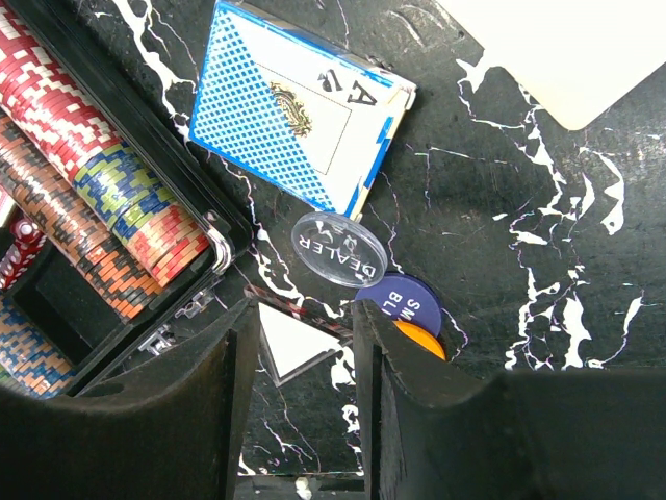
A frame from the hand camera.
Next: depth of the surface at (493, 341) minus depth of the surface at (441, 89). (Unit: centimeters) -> 3.9 centimeters
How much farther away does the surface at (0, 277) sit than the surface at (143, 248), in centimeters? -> 9.1 centimeters
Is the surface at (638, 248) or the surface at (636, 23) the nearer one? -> The surface at (636, 23)
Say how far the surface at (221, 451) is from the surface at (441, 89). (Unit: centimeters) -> 16.2 centimeters
